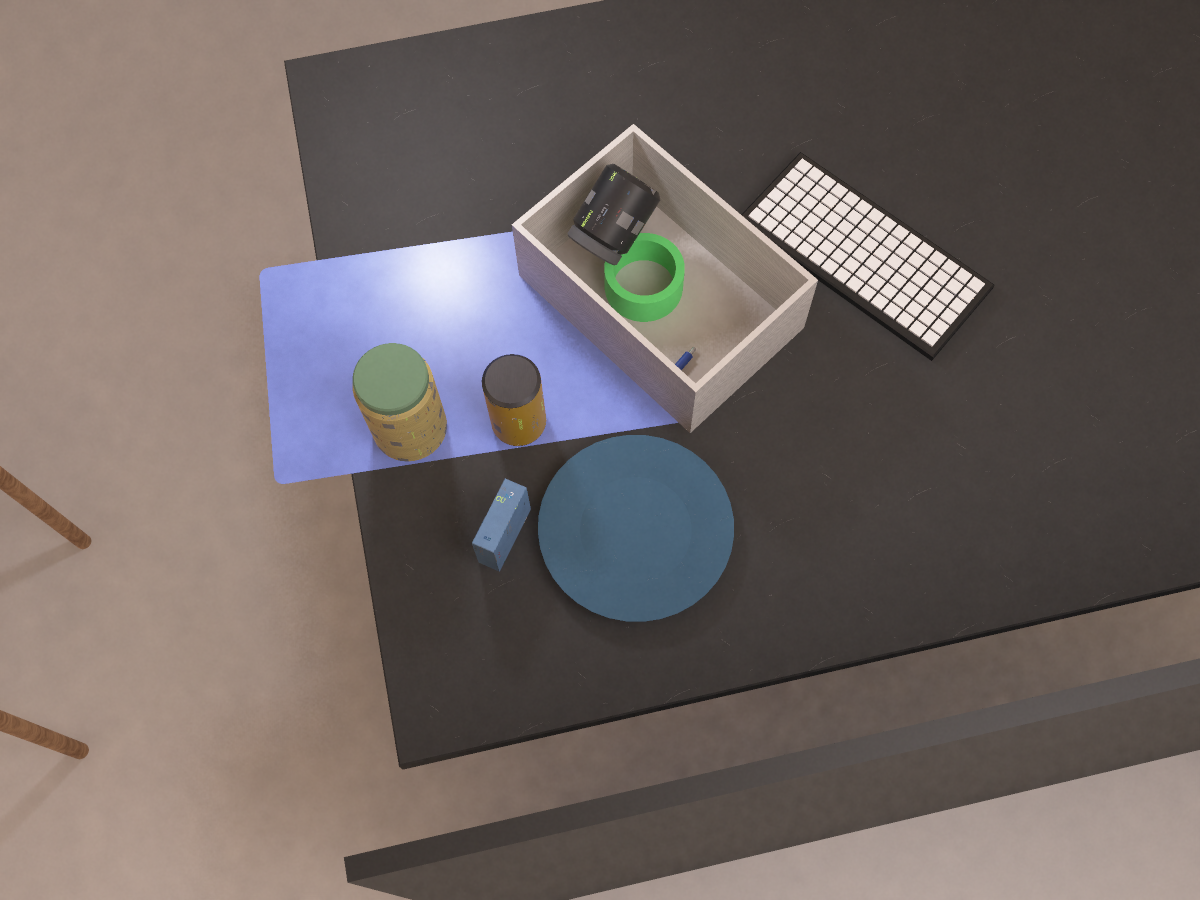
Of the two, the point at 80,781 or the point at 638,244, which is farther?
the point at 80,781

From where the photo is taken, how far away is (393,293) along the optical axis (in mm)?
1604

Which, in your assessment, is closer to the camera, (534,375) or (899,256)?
(534,375)

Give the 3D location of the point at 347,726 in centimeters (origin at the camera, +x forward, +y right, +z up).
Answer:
(222.0, -43.7, -47.8)

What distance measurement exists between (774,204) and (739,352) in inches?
11.15

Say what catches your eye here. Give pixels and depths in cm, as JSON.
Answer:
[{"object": "jar", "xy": [613, 214], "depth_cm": 148.5}, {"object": "plate", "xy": [636, 528], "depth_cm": 148.3}]

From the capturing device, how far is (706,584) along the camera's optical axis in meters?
1.44

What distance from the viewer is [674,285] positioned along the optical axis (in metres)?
1.54

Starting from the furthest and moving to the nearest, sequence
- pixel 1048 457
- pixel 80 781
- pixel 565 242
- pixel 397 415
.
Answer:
pixel 80 781 > pixel 565 242 > pixel 1048 457 > pixel 397 415

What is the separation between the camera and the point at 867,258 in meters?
1.60

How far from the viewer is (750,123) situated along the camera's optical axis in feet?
5.54

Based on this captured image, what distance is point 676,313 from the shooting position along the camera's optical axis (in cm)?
158.5

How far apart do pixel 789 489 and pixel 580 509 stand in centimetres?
24.6

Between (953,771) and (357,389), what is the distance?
763 mm

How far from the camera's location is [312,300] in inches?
63.06

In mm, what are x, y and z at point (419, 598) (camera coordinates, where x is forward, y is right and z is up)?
(1460, -205, -169)

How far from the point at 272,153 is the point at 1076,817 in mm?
1984

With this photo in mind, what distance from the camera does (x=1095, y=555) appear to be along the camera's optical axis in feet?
4.82
